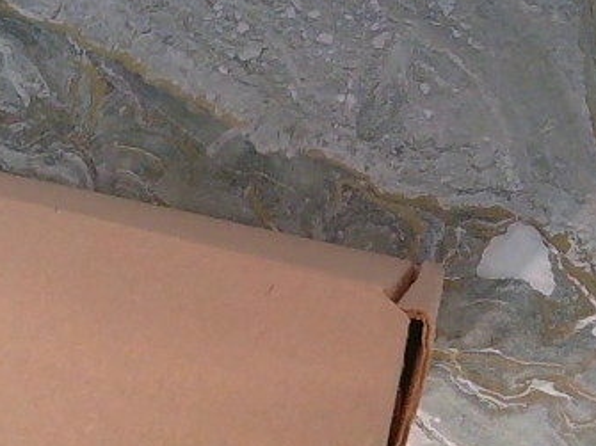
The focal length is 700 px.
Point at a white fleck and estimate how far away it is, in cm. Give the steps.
Pixel: (516, 254)
Edges: (488, 247), (550, 263)
Size in pixels = √((550 - 488)² + (263 - 247)²) = 64 px
Physical size ≈ 1.8 cm
Distance from the camera = focal length · physical size / size in pixels = 700 · 1.8 / 64 = 19.7 cm
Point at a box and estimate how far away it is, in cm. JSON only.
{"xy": [25, 340], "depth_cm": 9.1}
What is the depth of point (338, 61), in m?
0.196
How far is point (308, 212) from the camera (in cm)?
20.1
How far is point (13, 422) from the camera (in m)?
0.081
